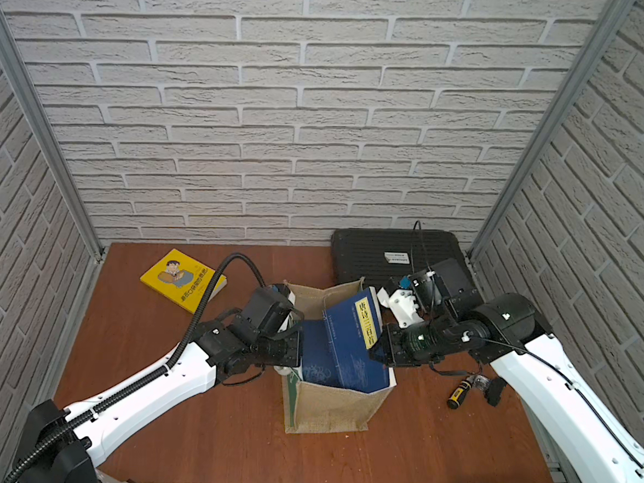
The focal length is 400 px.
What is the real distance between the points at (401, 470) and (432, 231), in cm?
69.8
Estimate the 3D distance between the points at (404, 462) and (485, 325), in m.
0.498
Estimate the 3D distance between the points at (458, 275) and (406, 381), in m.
0.493
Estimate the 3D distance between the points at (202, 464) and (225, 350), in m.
0.424
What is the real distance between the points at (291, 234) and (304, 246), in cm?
6.3
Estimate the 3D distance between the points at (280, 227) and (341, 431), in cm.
61.1
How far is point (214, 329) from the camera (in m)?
0.564
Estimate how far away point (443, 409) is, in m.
0.922
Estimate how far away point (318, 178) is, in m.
1.080
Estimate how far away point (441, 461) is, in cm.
84.6
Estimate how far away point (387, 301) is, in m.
0.665
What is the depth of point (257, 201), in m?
1.143
